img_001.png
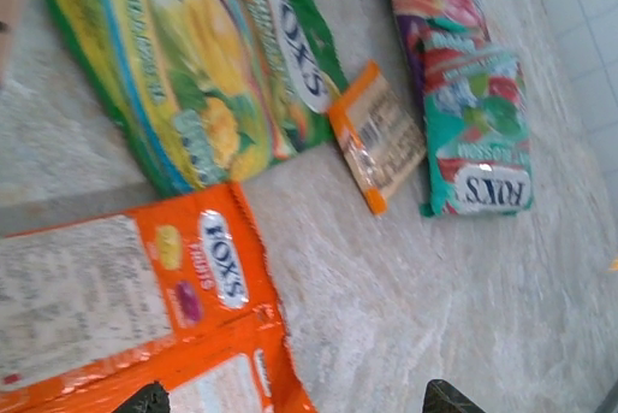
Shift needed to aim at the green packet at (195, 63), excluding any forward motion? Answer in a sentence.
Aligning the claw with the green packet at (195, 63) in the gripper's own frame takes 4.4 cm left and 4.8 cm up.
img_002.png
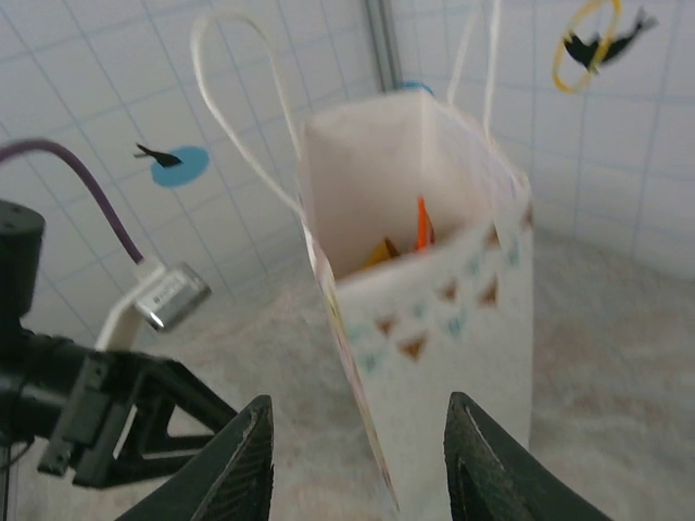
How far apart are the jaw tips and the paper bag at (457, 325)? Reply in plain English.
Distance from the fingertips to the paper bag at (457, 325): 12.7 cm.
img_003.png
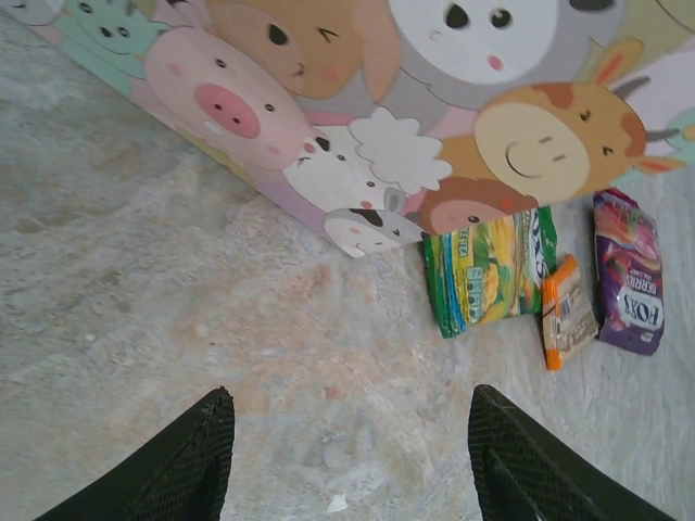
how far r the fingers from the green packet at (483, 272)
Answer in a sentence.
Distance from the claw tips to the green packet at (483, 272) is estimated at 20.3 cm.
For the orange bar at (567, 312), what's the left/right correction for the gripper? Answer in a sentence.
The left/right displacement of the orange bar at (567, 312) relative to the tool tip is 17.9 cm right.
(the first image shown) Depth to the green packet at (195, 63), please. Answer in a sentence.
The camera is separated from the green packet at (195, 63) by 21.1 cm.
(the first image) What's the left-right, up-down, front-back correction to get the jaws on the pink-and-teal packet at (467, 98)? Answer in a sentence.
The fingertips will meet the pink-and-teal packet at (467, 98) after a gripper-frame move of 12.9 cm right, 0.9 cm up and 29.0 cm forward.
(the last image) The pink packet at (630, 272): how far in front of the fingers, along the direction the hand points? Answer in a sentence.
The axial distance from the jaws to the pink packet at (630, 272) is 31.3 cm.
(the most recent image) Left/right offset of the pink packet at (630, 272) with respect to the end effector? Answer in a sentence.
Laterally, the pink packet at (630, 272) lies away from the gripper tips by 29.1 cm right.
